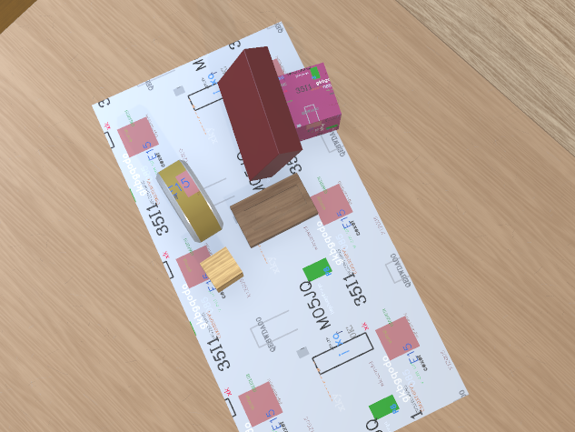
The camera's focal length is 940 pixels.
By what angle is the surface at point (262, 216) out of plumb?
90°
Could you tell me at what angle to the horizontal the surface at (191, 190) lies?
2°
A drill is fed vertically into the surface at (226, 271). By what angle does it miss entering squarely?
0°
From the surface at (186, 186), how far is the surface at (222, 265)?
9.4 centimetres
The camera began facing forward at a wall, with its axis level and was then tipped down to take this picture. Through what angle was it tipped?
78°
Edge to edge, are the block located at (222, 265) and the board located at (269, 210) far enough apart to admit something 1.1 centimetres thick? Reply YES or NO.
YES
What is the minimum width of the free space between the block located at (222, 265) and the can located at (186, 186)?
1.7 centimetres
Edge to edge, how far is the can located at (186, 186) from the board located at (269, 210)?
1.7 centimetres
